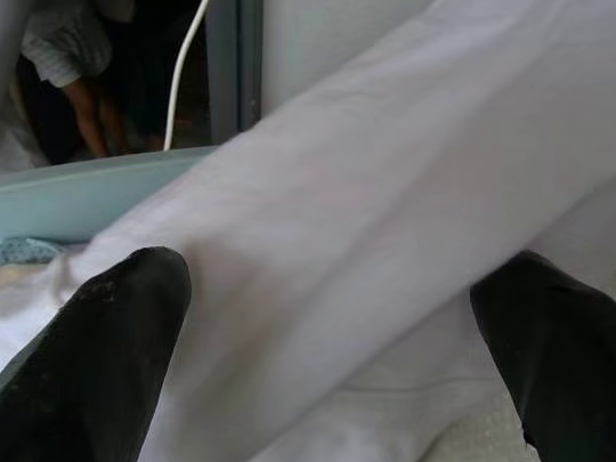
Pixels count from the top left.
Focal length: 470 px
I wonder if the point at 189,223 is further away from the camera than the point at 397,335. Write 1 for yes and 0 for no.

1

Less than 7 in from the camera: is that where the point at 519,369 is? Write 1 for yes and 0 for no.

1

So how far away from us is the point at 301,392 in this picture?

3.5 in

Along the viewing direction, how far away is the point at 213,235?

4.0 in

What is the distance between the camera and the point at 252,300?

3.7 in

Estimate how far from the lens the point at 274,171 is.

4.2 in

